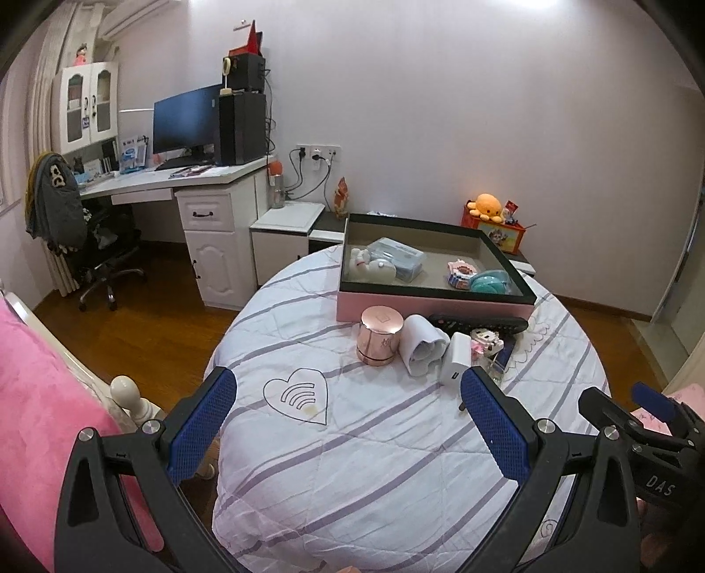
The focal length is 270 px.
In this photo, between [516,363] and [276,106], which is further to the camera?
[276,106]

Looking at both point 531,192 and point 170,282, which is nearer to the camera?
point 531,192

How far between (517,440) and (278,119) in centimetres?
160.4

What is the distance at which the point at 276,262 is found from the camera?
1343 mm

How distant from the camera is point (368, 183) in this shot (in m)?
1.421

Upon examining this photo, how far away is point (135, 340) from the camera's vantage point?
1.109m

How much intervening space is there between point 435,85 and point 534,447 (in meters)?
1.531

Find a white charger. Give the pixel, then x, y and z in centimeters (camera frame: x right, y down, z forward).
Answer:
[455, 363], at (11.1, 7.4, 25.2)

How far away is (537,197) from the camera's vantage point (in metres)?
1.273

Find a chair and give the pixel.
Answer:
(101, 259)

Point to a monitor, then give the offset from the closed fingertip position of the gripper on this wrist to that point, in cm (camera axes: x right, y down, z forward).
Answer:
(190, 119), offset (-88.6, -100.6, 99.7)

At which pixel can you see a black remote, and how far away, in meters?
(478, 323), 0.310 meters

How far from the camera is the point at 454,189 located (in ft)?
4.470

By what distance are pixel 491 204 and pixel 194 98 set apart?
5.594ft

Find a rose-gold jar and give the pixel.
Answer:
(379, 335)

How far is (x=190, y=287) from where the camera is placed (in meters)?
1.513

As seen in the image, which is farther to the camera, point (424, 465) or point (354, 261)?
point (354, 261)

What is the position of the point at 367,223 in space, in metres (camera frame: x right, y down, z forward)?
(0.040, -0.127, 0.505)

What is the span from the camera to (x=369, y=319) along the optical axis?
0.277 m

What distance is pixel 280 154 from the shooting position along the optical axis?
1371 millimetres

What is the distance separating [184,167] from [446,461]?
1562mm

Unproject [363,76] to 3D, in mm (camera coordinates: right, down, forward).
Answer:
(91, -1096, 1068)
